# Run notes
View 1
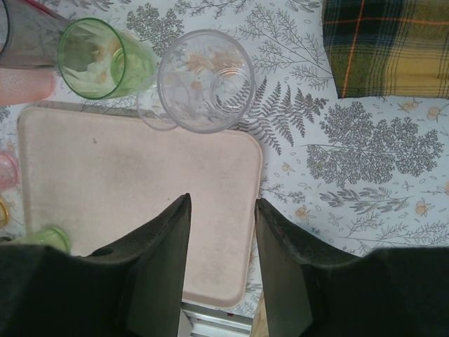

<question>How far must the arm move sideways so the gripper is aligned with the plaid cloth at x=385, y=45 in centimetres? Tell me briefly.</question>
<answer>16.2cm right, roughly.</answer>
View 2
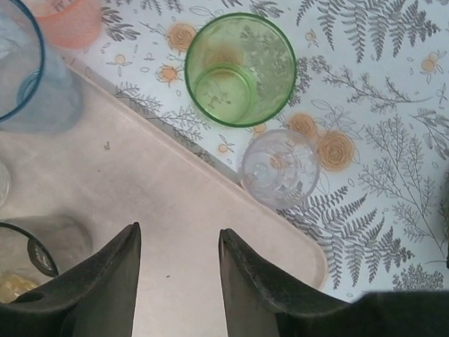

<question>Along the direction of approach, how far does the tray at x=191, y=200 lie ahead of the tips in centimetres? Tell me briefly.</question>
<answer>Close to 13.4cm.</answer>
